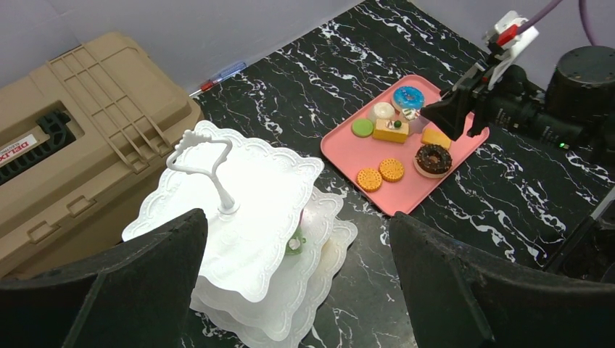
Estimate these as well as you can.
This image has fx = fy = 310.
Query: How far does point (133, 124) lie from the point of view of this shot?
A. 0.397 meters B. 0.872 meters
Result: A
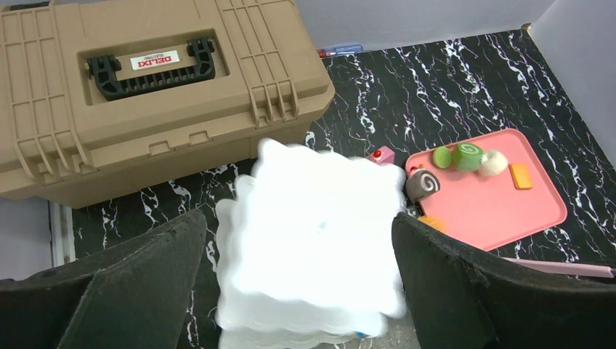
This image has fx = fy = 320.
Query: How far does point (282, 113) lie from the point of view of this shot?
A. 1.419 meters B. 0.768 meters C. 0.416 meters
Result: C
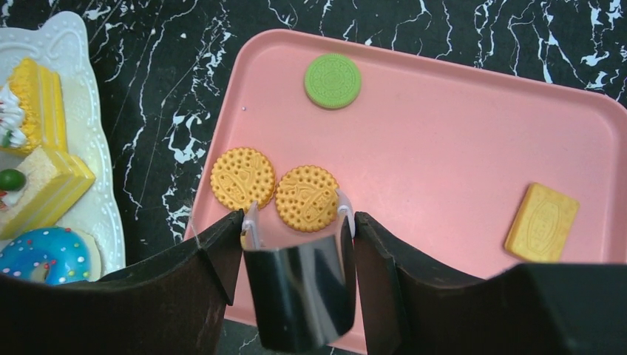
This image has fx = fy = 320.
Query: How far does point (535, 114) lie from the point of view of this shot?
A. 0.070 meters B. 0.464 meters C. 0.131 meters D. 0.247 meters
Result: D
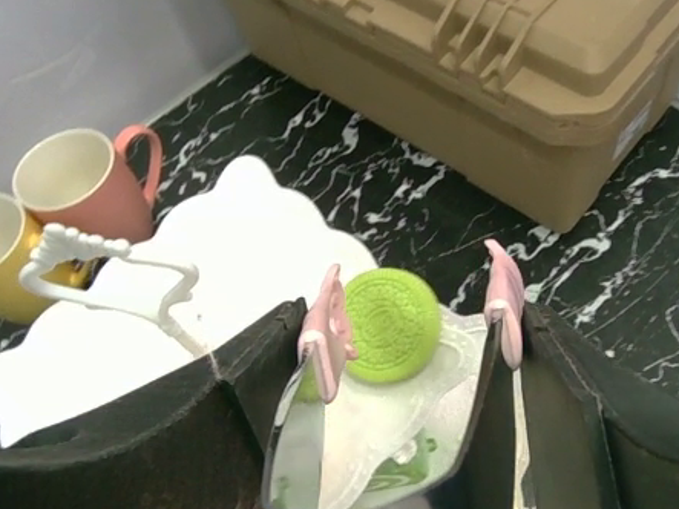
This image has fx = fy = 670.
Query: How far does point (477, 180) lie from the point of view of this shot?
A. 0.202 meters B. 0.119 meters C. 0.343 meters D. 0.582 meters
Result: D
